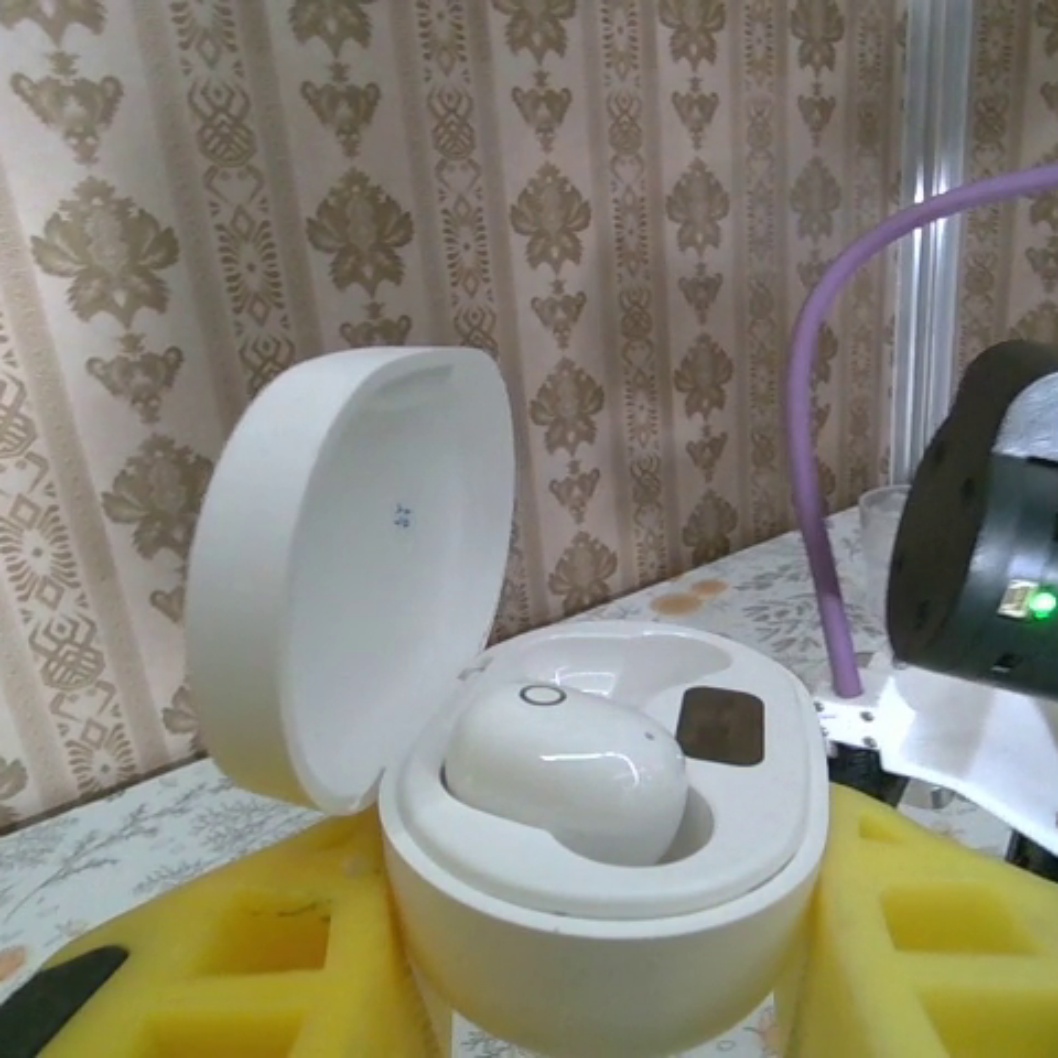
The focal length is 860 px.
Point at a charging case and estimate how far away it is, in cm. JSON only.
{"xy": [351, 545], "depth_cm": 8.2}
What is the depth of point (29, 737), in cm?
47.6
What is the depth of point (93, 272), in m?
0.445
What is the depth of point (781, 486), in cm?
81.6
